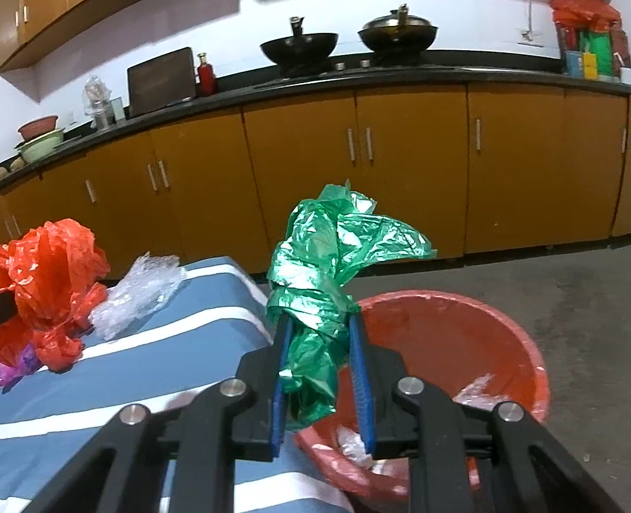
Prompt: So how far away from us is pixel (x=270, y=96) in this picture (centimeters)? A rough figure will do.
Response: 99 centimeters

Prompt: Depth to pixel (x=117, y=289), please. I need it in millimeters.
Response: 478 millimeters

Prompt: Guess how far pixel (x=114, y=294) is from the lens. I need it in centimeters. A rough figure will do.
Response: 47 centimeters

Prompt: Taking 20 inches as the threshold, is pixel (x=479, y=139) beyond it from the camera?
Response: yes

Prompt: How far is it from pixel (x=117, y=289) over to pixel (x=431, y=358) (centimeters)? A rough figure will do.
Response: 51 centimeters

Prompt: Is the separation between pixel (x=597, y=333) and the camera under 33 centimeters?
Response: no

